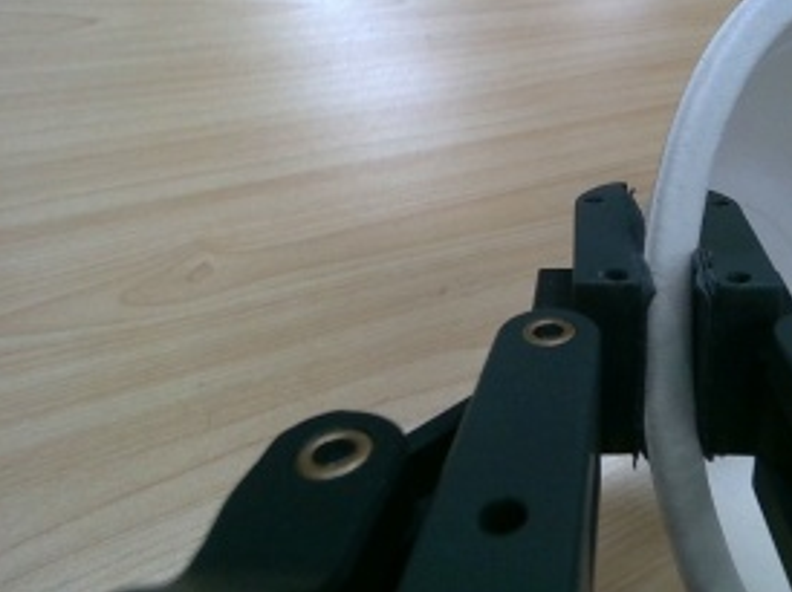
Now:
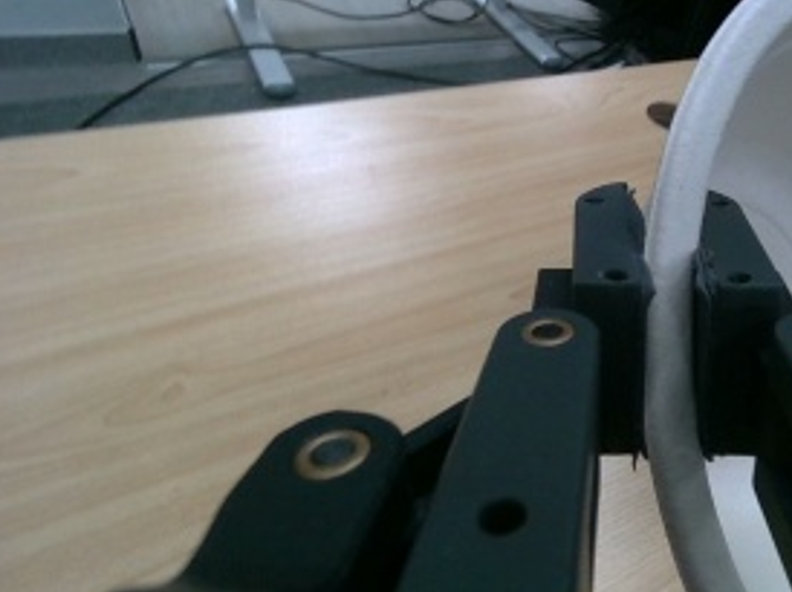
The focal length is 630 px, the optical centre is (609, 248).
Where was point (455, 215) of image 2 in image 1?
[524, 96]
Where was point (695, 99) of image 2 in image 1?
moved
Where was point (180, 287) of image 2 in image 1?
[210, 155]
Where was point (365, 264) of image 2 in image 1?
[422, 143]
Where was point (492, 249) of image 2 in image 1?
[567, 137]
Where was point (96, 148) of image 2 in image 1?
out of view
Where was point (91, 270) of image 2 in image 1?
[110, 129]
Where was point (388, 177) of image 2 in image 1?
[448, 49]
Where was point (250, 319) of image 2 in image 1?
[289, 196]
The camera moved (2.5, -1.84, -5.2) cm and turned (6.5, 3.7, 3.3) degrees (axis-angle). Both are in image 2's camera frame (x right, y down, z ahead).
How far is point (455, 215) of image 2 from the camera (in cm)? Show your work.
Match in image 1: (524, 96)
Lens distortion: small
Corrected for the turn = (524, 96) rotated by (-6.5, -3.7, -3.3) degrees = (478, 175)
Disparity in y = 175 − 215 = -40 px
Pixels from centre = 175 − 248 = -73 px
Depth = (focal length × move down − pixels from centre × move ahead) ÷ disparity = (630 × (-1.84) − (-73) × (-5.2)) ÷ (-40) = (-1159.2 − 379.6) ÷ (-40) = -1538.8 ÷ (-40) = 38.5 cm
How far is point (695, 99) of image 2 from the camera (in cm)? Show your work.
Match in image 1: it moved, so can't triangulate
Estimated depth ≈ 9.9 cm
